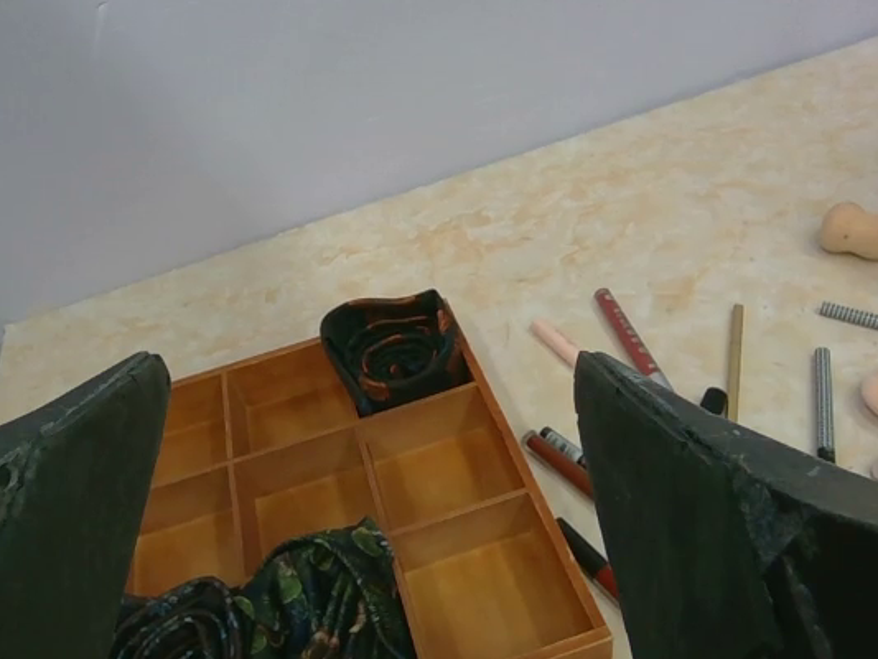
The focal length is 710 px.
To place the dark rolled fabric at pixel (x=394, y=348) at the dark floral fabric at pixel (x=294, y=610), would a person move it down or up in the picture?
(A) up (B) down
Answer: (B) down
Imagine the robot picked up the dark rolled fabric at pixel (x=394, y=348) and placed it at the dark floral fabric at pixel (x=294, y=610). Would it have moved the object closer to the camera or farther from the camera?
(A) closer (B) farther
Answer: (A) closer
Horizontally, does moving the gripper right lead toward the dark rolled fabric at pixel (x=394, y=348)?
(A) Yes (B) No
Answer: (A) Yes
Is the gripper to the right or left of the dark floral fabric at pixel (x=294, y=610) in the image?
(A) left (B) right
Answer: (B) right
